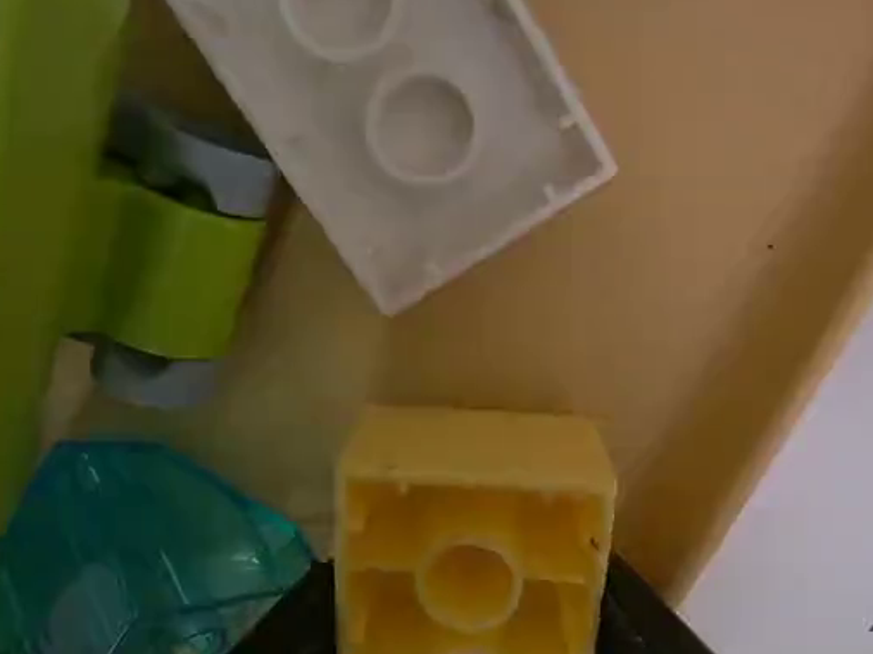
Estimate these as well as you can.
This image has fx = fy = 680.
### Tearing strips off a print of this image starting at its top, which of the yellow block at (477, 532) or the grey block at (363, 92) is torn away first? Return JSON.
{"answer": "the grey block"}

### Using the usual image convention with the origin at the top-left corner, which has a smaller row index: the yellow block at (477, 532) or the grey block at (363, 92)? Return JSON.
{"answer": "the grey block"}

